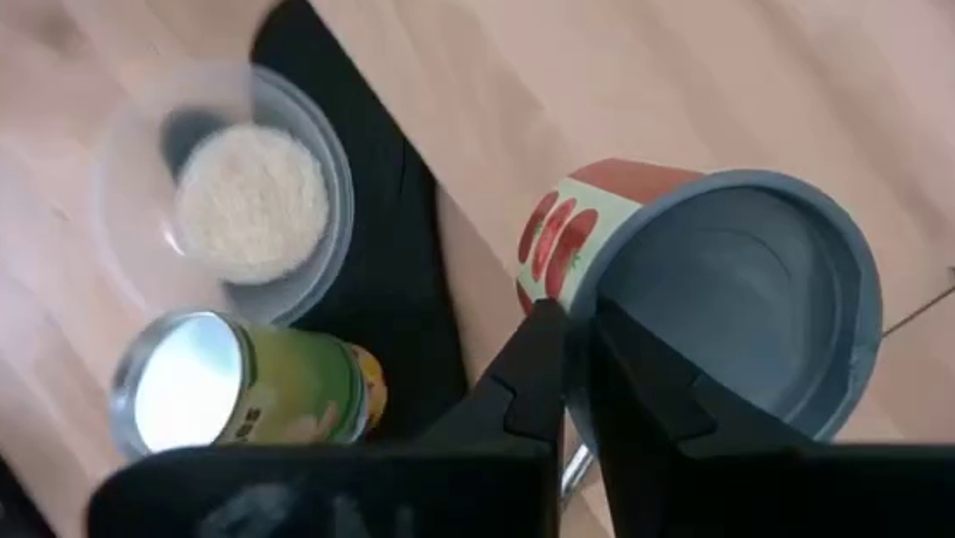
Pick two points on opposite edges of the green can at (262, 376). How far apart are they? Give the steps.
Actual span ~ 13.2 cm
Edges: (112, 388), (380, 368)
Apparent span = sqrt((380 - 112)**2 + (388 - 368)**2) = 269 px
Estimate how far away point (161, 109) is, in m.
0.330
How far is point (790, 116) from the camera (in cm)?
29.7
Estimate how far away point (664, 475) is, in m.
0.061
